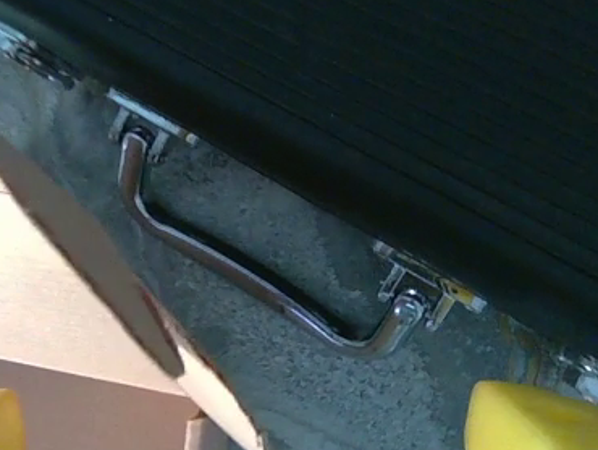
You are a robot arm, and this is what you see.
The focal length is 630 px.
Side of the black latched case located at column 456, row 10 the gripper is on (as seen in the image): left
If the robot picked up the handle located at column 277, row 293, it would carry it to the black latched case located at column 456, row 10 by moving it to the right in the frame.
Gripper direction (vertical, image) to get closer to the black latched case located at column 456, row 10: up.
